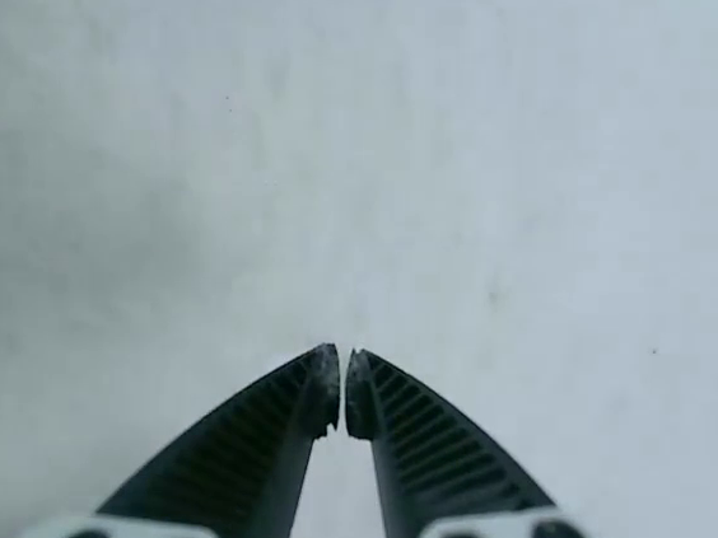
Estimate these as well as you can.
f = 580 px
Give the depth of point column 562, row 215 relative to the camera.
Point column 562, row 215 is at a depth of 223 millimeters.

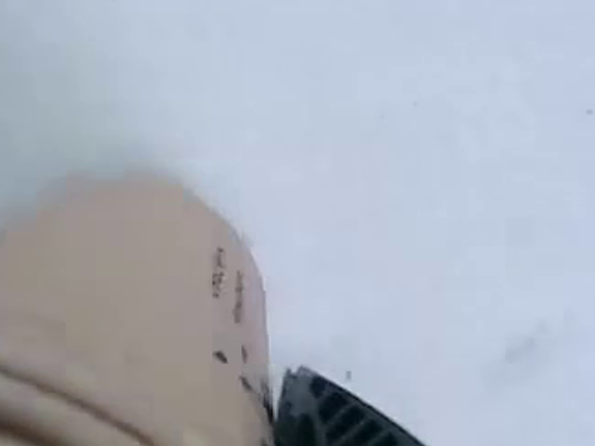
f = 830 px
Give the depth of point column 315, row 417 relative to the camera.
Point column 315, row 417 is at a depth of 119 millimeters.

